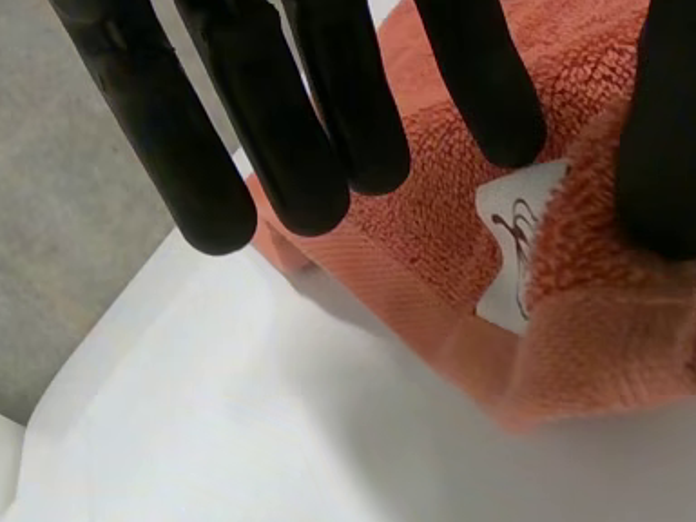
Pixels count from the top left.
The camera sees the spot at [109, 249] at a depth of 550 mm.
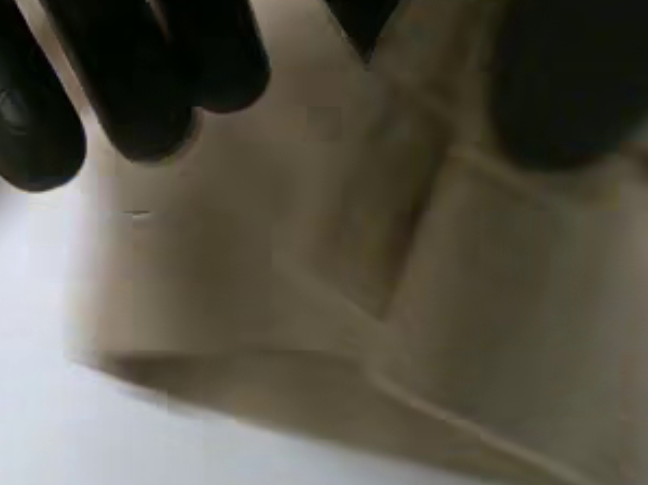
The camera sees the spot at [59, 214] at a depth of 287 mm.
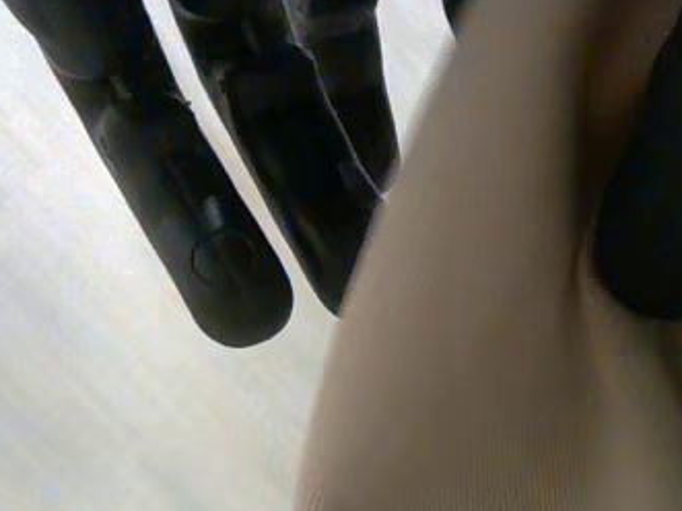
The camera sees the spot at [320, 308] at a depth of 566 mm.
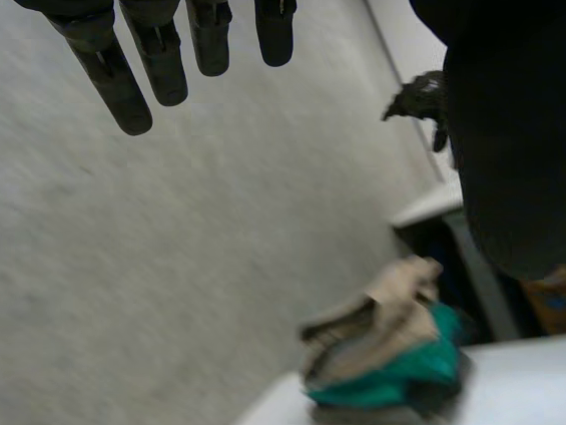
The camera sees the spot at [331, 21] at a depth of 2014 mm.
